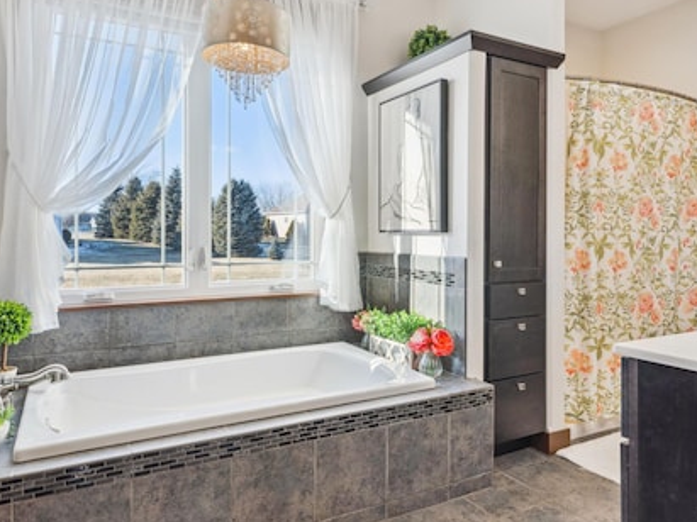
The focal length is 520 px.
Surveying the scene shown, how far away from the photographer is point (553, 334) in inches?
111

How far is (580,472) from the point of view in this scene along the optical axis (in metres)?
2.60

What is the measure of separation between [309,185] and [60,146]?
1273 mm

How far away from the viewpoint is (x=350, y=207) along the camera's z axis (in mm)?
3240

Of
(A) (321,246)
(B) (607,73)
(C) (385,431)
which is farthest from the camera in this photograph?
(B) (607,73)

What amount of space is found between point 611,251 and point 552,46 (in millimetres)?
1214

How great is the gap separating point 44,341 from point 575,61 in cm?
417

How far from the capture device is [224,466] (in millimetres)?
1920

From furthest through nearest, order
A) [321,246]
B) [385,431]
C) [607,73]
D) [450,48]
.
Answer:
[607,73] > [321,246] > [450,48] > [385,431]

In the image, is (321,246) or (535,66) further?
(321,246)

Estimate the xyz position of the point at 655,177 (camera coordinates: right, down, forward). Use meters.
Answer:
(1.89, -0.52, 3.07)

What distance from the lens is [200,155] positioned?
3.01m

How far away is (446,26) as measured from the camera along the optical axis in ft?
11.5

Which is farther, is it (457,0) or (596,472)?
(457,0)

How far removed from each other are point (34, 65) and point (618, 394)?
352 centimetres

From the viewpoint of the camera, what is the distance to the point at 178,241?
9.84 ft

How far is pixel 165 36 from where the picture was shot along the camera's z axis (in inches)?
109

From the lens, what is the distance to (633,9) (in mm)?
3765

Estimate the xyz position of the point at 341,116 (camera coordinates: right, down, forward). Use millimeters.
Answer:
(-35, -887, 3155)

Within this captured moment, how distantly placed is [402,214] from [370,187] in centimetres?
43

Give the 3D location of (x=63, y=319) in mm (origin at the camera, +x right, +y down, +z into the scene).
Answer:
(-1411, 287, 2700)

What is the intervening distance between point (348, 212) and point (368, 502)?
1.67 m
